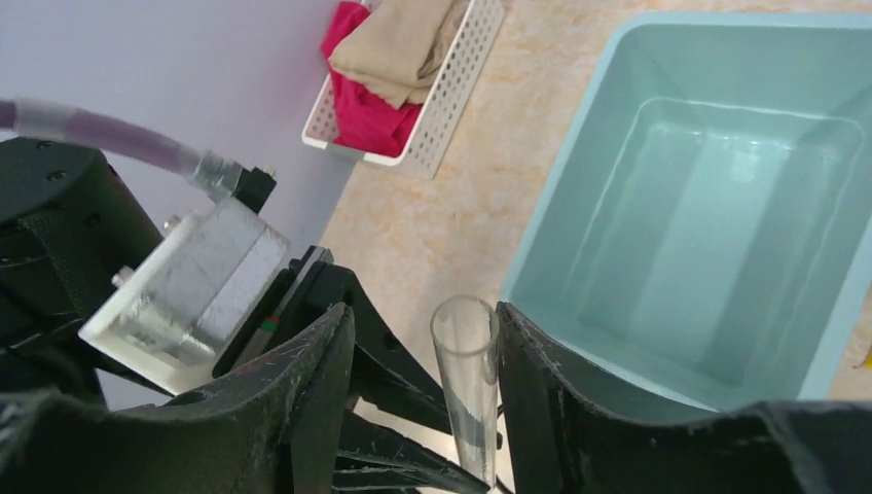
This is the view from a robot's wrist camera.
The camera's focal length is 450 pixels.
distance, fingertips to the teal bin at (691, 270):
377 mm
